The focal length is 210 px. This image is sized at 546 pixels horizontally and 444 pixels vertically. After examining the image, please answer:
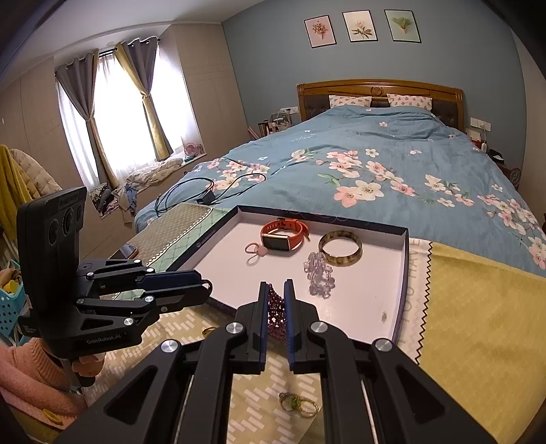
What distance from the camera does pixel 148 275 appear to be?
0.532 feet

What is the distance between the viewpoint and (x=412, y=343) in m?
0.16

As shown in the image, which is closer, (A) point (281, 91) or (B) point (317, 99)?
(B) point (317, 99)

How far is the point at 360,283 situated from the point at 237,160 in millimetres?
1081

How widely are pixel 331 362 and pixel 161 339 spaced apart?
24.4 cm

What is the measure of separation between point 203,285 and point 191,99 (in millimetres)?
2594

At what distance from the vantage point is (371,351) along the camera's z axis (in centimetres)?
6.4

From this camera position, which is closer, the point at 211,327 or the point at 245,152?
the point at 211,327

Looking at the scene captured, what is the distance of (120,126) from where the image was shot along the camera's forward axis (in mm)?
1681

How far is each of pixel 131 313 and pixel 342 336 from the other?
135mm

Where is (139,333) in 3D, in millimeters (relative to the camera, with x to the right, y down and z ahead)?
(-90, 64, 107)

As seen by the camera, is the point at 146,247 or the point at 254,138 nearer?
the point at 146,247

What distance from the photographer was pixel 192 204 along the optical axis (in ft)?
1.70

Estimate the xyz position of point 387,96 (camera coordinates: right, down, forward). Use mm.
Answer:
(1077, -1337, 1452)

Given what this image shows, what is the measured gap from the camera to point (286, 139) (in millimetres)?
1224

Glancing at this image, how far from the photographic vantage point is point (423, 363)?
0.14 meters

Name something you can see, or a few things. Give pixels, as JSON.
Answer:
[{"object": "beaded bracelet", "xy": [275, 313]}]

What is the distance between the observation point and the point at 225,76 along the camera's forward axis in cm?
217.8
